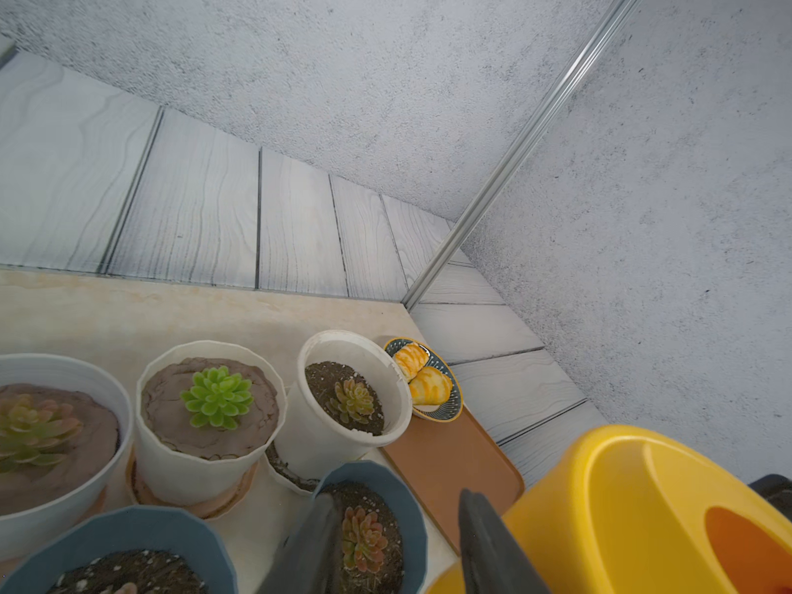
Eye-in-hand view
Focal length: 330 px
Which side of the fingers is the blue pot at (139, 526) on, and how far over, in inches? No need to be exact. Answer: 7 to the left
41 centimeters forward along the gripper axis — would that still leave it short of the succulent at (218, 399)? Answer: No
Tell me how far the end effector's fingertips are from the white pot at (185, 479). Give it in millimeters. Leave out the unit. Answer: 286
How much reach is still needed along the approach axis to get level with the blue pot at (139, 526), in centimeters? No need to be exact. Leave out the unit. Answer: 9
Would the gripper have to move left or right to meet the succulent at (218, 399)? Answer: left
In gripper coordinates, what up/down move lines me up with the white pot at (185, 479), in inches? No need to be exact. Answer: 7 down
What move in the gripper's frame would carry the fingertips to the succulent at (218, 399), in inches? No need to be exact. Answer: 7 to the left, 5 down, 8 forward
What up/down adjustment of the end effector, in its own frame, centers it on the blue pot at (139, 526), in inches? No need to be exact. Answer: 6 down
